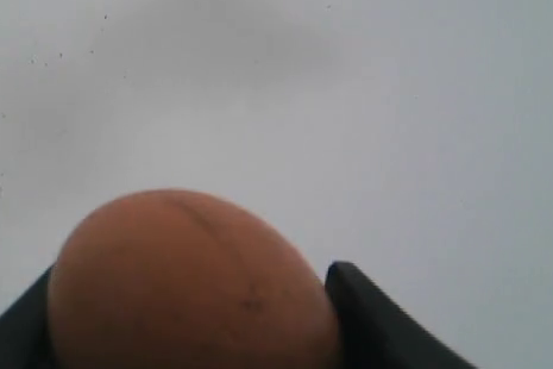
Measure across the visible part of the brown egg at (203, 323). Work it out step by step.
Physical span ≈ 4.5 cm
Edges: (50, 323), (337, 323)
Apparent span = 337 − 50 = 287 px
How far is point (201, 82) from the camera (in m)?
0.381
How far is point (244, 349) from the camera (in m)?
0.081
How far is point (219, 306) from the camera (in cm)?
8.2
